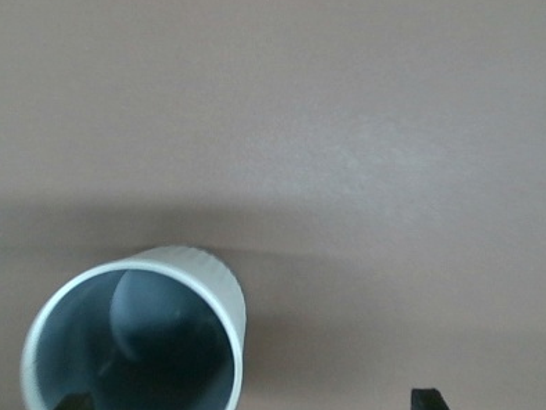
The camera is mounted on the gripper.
1. Where along the depth axis is pixel (401, 272), counting from the camera (metres)?
I'd say 0.293 m.
2. Where along the depth axis is pixel (18, 204), counting from the camera (metres)?
I'd say 0.296 m.
3. Where along the depth axis is pixel (370, 290), counting from the camera (metres)?
I'd say 0.294 m.
4. Where along the depth axis is pixel (424, 395), counting from the camera (metres)?
I'd say 0.140 m.
5. Where along the depth axis is pixel (110, 251), counting from the camera (metres)?
I'd say 0.296 m.
6. Where along the depth axis is pixel (518, 96), counting from the camera (metres)?
I'd say 0.289 m.
7. What's the depth to pixel (233, 330) (metres)?
Close to 0.210 m.
8. I need the actual distance from pixel (370, 290) to pixel (424, 395), not the on-screen one. Answer in metres.
Just about 0.155 m.
